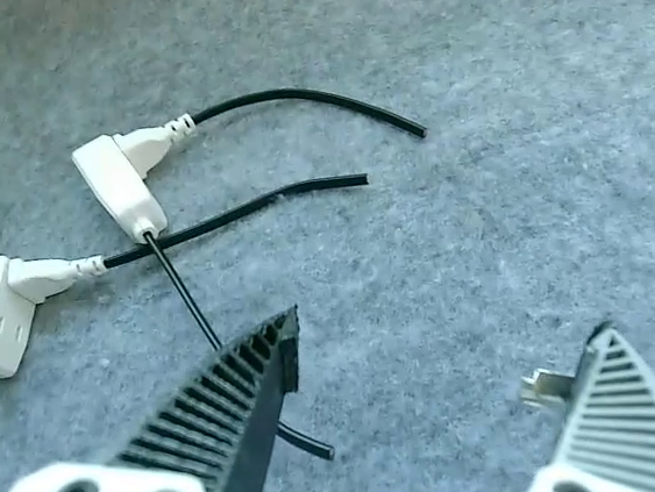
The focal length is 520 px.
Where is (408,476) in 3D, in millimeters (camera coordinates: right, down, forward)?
(29, 82, 188)

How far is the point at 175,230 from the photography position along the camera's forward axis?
24.8 centimetres

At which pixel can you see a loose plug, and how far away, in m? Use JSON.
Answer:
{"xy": [122, 177], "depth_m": 0.233}

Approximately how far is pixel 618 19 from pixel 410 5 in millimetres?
100

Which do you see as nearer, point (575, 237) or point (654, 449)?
point (654, 449)

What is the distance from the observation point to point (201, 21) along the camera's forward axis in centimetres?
30.2

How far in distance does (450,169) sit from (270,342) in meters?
0.145

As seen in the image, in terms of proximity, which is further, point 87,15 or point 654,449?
point 87,15

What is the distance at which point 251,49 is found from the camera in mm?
286

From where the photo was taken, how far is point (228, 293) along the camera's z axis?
229 millimetres

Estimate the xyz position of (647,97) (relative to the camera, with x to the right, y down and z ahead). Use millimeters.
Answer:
(140, -65, 231)

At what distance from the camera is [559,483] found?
0.239ft

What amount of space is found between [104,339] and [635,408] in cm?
20.7

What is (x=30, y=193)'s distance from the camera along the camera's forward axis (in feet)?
0.893

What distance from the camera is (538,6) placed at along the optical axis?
26.2cm

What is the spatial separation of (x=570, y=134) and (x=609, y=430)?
0.175m

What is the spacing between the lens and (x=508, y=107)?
0.242 meters

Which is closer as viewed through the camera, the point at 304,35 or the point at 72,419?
the point at 72,419
